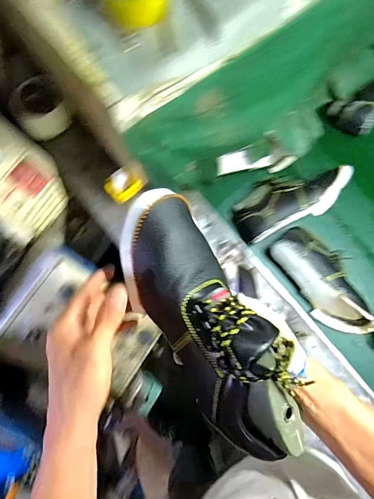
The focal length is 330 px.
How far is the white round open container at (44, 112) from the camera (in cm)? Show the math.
Opposite edges: (23, 81), (56, 137)
Real span across the view ≈ 15.9 cm
Apparent span = √((56 − 23)² + (137 − 81)²) = 65 px
Depth = focal length × real span / apparent span = 330 × 15.9 / 65 = 80.7 cm
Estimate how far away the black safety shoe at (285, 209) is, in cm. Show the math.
Opposite edges: (232, 222), (354, 170)
Real span across the view ≈ 33.5 cm
Apparent span = √((354 − 232)² + (222 − 170)²) = 133 px
Depth = focal length × real span / apparent span = 330 × 33.5 / 133 = 83.1 cm
